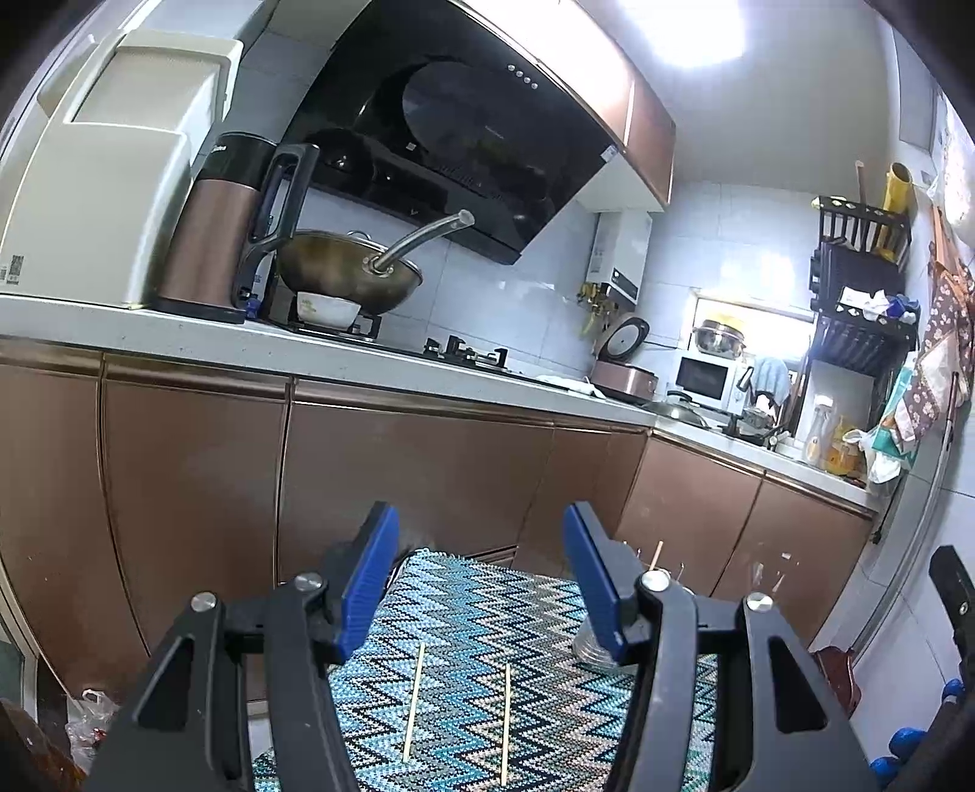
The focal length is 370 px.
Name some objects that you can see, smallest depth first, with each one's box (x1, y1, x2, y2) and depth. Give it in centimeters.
- brown electric kettle: [152, 132, 318, 324]; 34.8 cm
- black range hood: [285, 0, 612, 264]; 62.2 cm
- black gas stove: [269, 313, 569, 391]; 80.1 cm
- white plastic container: [774, 437, 804, 462]; 123.6 cm
- white microwave: [670, 349, 752, 415]; 150.9 cm
- white water heater: [586, 210, 652, 311]; 154.8 cm
- rice cooker: [589, 313, 658, 405]; 165.5 cm

